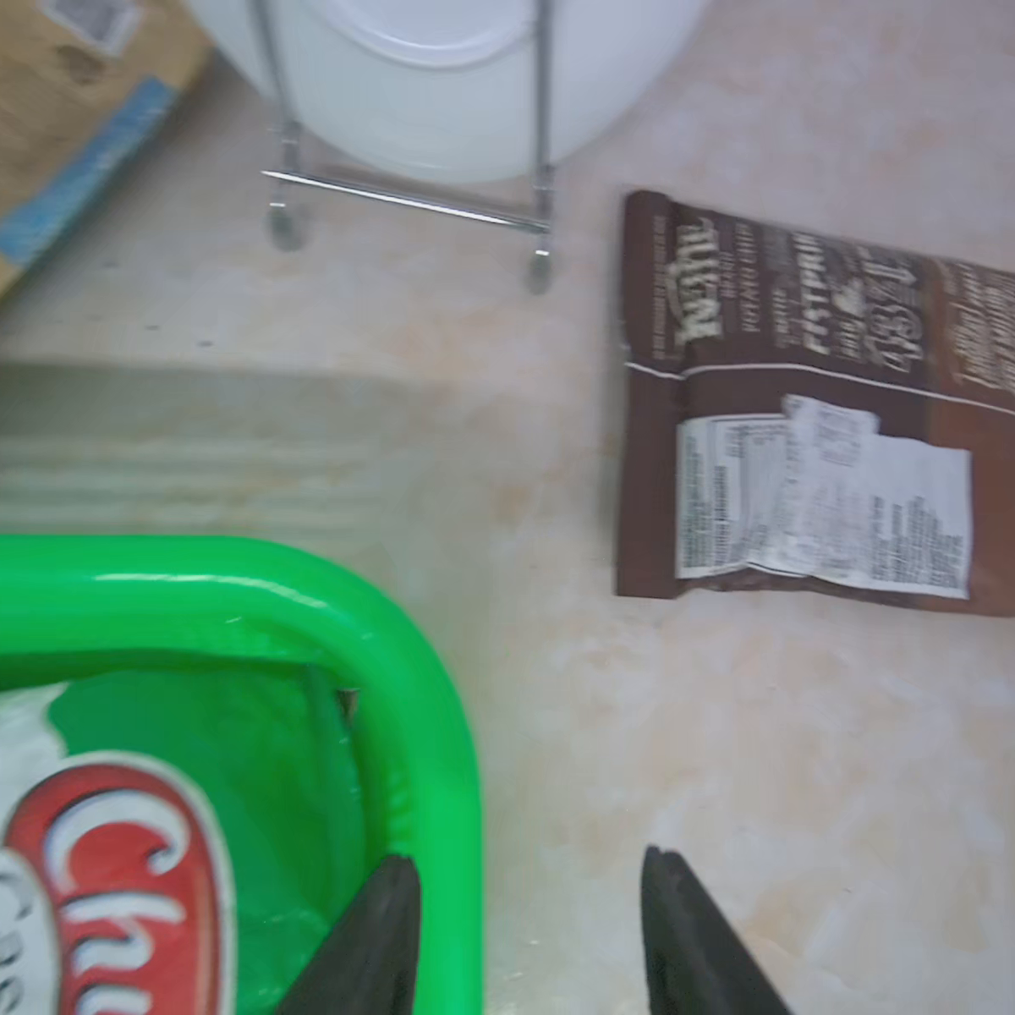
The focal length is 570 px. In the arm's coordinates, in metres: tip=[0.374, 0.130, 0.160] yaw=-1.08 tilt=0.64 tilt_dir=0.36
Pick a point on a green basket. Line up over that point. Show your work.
Green basket: pixel (264, 604)
Where the gripper would land: (502, 734)
Offset right in the picture ~ -0.064 m
Offset up in the picture ~ 0.043 m
Picture right, in the arm's axes = (cos(yaw), sin(yaw)) = (cos(-1.08), sin(-1.08)) = (0.471, -0.882)
Picture up, in the arm's axes = (-sin(yaw), cos(yaw)) = (0.882, 0.471)
Move = offset right * picture right + offset up * picture up = -0.064 * (0.471, -0.882) + 0.043 * (0.882, 0.471) = (0.008, 0.077) m
Target = tip + move = (0.374, 0.130) + (0.008, 0.077) = (0.382, 0.207) m
Length of the move = sqrt(0.008**2 + 0.077**2) = 0.077 m
Lined up before moving (within 0.02 m)? 0.077 >= 0.02, so no
